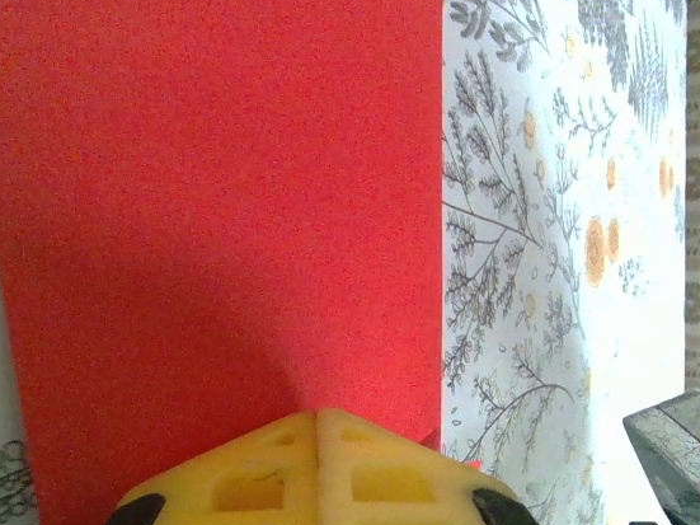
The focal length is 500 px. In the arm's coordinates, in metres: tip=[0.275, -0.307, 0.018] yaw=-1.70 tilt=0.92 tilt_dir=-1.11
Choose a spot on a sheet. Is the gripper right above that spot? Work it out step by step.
Sheet: pixel (203, 205)
Going straight down, the gripper lands at: (292, 429)
Gap right in the image: about -0.024 m
Gap up in the image: about 0.042 m
Image right, in the arm's axes = (cos(yaw), sin(yaw)) = (cos(-1.70), sin(-1.70)) = (-0.129, -0.992)
Image up, in the arm's axes = (-sin(yaw), cos(yaw)) = (0.992, -0.129)
Move = gap right * image right + gap up * image up = -0.024 * (-0.129, -0.992) + 0.042 * (0.992, -0.129) = (0.045, 0.018) m
New position = tip + move = (0.275, -0.307) + (0.045, 0.018) = (0.320, -0.289) m
Length of the move = sqrt(0.045^2 + 0.018^2) = 0.048 m
Lined up (within 0.02 m)? 0.048 >= 0.02, so no
